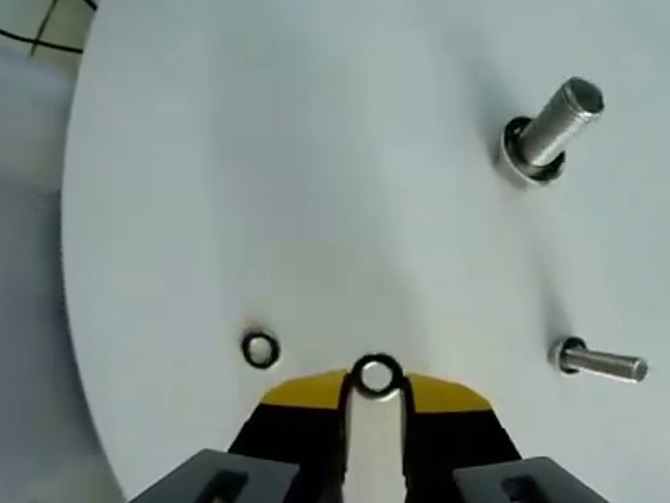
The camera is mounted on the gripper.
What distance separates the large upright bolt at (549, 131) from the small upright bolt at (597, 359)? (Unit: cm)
Close to 10 cm.

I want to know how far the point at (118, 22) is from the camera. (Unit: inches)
Roughly 8 in from the viewpoint.

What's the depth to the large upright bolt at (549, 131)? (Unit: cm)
About 12 cm from the camera.

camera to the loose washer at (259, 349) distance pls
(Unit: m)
Roughly 0.16 m.

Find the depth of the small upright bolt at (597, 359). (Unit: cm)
11 cm, roughly.

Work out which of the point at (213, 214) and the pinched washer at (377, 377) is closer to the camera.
Going with the pinched washer at (377, 377).

